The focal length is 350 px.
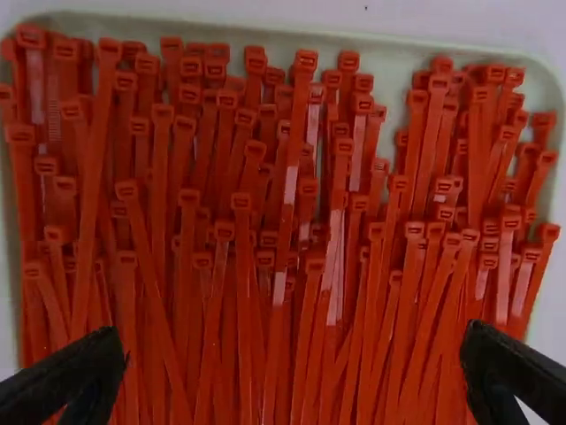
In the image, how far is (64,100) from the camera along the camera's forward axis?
142mm

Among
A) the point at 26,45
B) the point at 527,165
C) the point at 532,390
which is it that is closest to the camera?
the point at 532,390

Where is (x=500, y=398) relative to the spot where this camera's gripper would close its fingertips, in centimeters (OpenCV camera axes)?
(4.9, 0.9, -1.4)

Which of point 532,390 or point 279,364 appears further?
point 279,364

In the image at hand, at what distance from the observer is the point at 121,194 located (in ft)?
0.478

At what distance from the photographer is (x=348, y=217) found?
0.544ft

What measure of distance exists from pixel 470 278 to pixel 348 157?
0.093 m

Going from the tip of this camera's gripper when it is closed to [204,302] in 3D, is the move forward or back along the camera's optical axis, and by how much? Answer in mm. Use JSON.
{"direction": "forward", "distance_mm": 68}

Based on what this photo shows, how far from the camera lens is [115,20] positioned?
14.3cm

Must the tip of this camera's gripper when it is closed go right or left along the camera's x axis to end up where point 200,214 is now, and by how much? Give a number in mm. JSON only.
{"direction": "left", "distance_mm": 42}

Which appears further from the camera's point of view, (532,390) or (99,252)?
(99,252)

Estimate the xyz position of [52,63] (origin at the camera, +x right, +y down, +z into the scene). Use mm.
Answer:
(-98, -62, 140)

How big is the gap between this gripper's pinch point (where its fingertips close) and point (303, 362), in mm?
89

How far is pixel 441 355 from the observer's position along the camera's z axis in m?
0.189

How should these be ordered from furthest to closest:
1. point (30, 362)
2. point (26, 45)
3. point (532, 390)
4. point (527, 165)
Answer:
point (527, 165) → point (30, 362) → point (26, 45) → point (532, 390)

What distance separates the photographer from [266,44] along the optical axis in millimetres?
155

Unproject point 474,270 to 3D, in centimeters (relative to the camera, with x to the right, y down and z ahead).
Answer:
(9.6, 2.9, 17.9)

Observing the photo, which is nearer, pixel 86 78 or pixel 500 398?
pixel 500 398

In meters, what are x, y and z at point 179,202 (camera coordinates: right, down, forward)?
(-0.049, -0.006, 0.152)

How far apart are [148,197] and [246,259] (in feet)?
0.169

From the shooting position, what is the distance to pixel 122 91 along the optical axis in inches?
5.67

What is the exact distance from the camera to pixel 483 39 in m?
0.174

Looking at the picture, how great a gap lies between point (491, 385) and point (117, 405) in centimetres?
16.7

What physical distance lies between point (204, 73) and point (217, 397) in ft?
0.511

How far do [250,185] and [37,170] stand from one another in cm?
9.0

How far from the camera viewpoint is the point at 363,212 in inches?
6.64

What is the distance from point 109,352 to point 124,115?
0.100m
